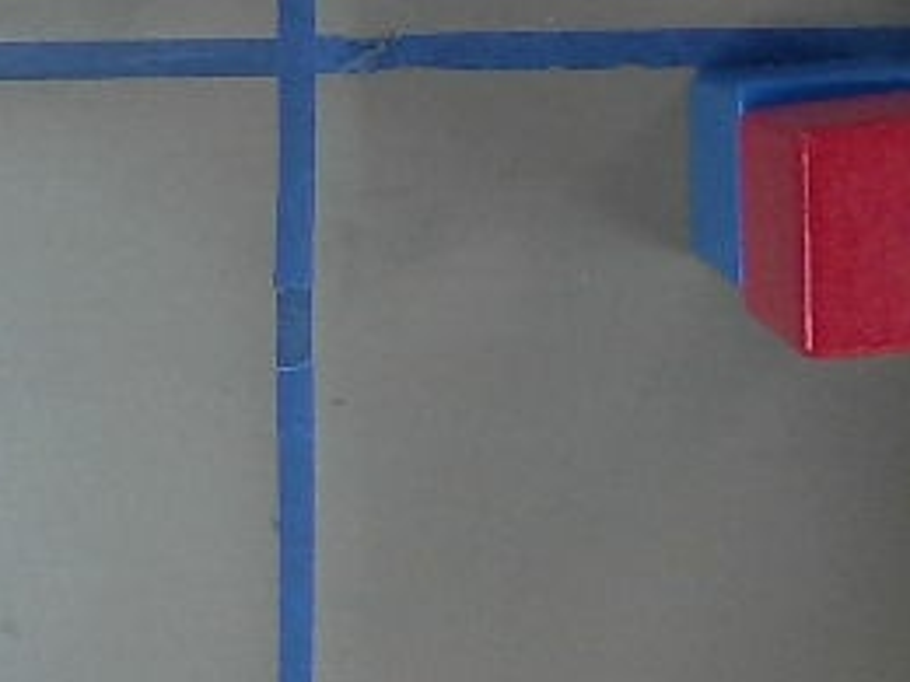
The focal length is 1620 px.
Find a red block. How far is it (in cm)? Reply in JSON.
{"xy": [887, 204], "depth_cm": 33.1}
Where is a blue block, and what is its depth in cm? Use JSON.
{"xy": [729, 92], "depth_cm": 38.3}
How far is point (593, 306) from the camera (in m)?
0.435
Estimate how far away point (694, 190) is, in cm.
42.0
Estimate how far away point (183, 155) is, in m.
0.432
